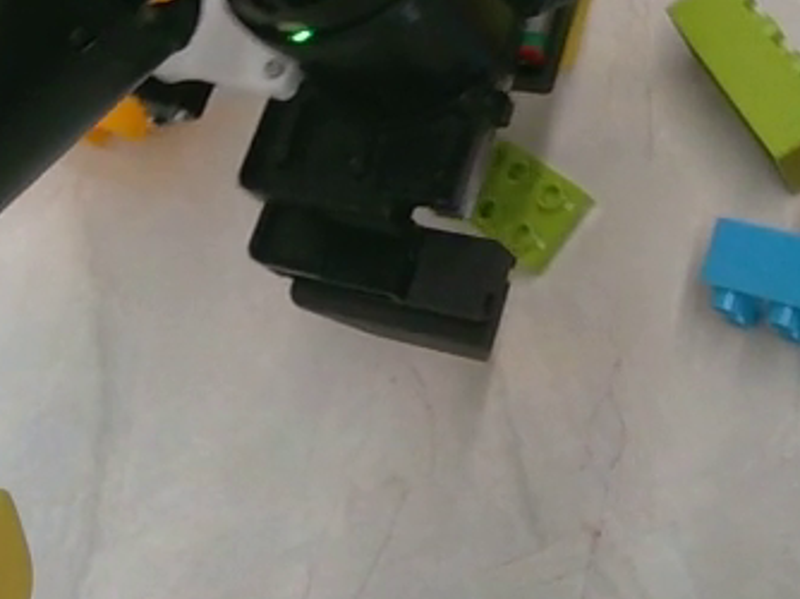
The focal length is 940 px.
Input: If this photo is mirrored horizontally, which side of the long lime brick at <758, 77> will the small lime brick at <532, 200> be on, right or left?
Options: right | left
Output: right
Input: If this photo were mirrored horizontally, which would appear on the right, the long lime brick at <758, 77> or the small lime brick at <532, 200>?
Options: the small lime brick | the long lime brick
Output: the small lime brick
